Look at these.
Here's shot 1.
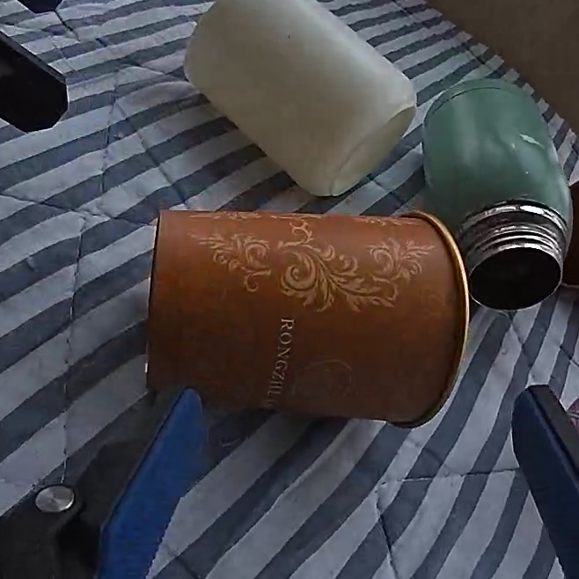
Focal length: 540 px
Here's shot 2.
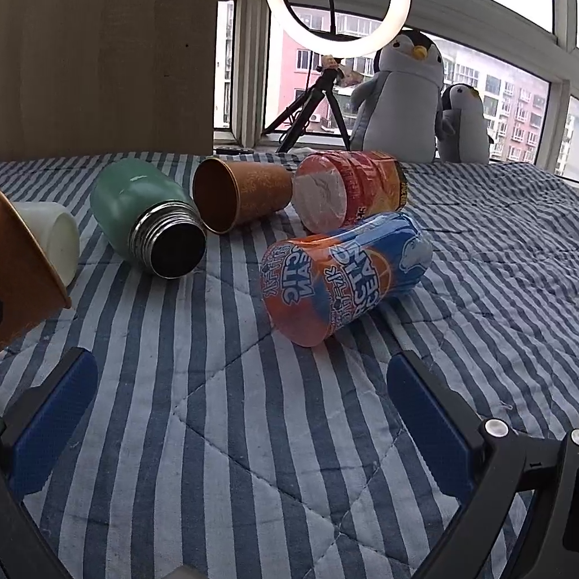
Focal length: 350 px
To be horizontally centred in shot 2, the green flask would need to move right.
